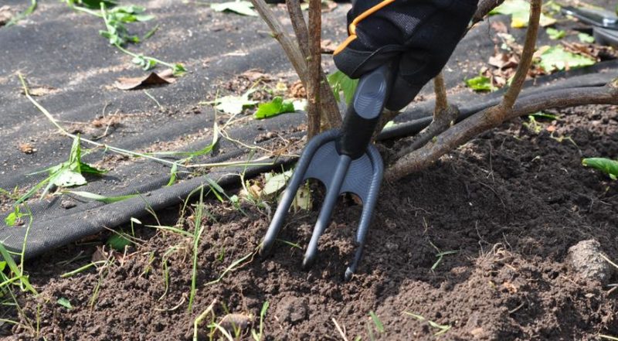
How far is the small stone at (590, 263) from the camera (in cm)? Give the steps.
Edges: (578, 241), (604, 283)
Real span: about 13.3 cm
Span in the image = sqrt((604 - 578)^2 + (283 - 241)^2) = 49 px
Focal length: about 690 px
Distance from the camera = focal length * real span / span in the image = 690 * 13.3 / 49 = 187.3 cm
